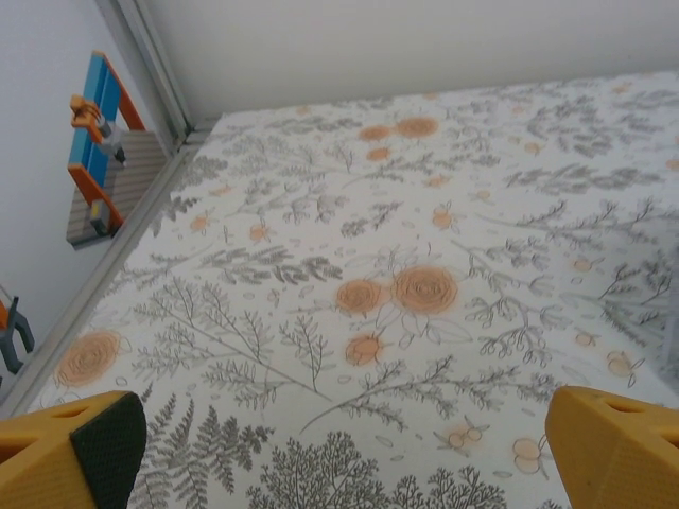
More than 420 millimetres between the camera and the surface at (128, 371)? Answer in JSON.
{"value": false}
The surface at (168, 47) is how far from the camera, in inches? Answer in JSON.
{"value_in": 20.4}
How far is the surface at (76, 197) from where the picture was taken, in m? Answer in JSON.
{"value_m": 0.395}
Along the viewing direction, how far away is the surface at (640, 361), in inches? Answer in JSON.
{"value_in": 8.2}
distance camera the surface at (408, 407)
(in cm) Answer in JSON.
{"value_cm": 21.0}
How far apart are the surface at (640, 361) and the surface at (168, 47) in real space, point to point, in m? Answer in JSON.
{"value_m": 0.570}
